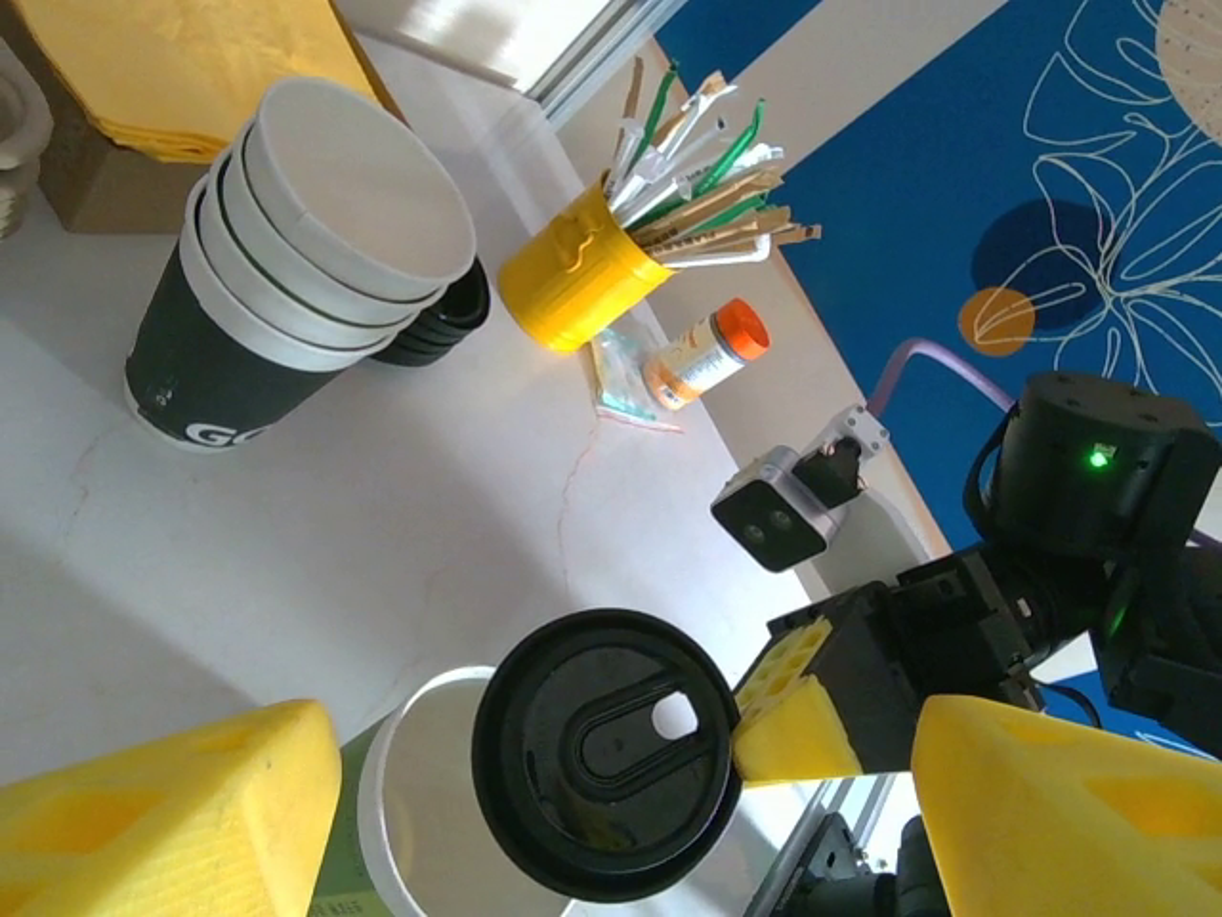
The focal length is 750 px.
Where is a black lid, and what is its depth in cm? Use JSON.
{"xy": [604, 810], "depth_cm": 22.8}
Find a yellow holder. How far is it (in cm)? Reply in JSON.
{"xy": [579, 276], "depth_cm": 54.4}
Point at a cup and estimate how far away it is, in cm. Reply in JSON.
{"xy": [214, 373], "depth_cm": 28.9}
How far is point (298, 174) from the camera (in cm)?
23.9
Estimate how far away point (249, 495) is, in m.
0.349
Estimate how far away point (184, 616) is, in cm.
30.4
